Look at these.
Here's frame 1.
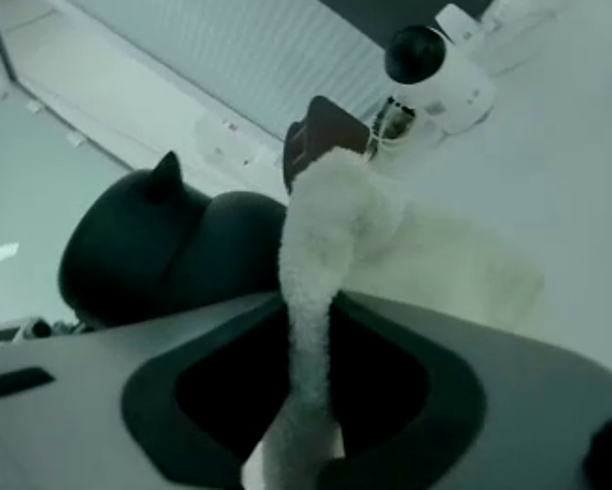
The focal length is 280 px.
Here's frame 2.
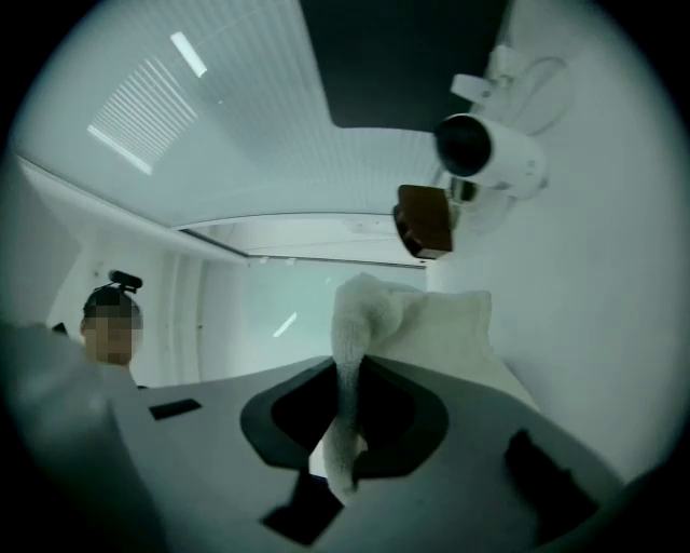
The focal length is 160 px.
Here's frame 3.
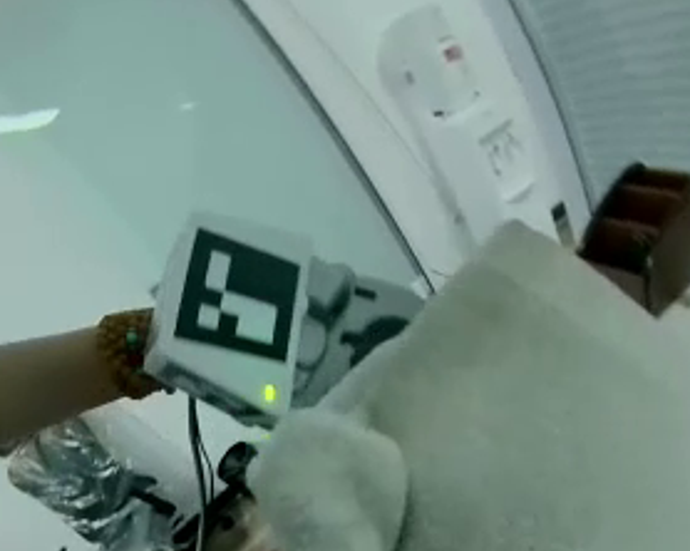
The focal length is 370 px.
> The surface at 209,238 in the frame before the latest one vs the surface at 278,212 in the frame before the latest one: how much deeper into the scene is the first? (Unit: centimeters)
59.6
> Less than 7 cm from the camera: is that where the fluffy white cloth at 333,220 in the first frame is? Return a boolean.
false
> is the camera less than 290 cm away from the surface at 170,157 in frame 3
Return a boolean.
true
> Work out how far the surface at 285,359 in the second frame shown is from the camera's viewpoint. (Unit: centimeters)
158.7
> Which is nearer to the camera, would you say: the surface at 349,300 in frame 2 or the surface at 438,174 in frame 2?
surface at 349,300 in frame 2
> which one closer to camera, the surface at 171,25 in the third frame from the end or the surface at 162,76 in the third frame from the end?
surface at 171,25 in the third frame from the end
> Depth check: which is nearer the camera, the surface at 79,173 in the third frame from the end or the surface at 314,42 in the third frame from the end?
surface at 314,42 in the third frame from the end
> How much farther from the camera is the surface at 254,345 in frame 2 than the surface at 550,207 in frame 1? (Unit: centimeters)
149.7
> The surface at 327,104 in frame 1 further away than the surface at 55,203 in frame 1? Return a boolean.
false
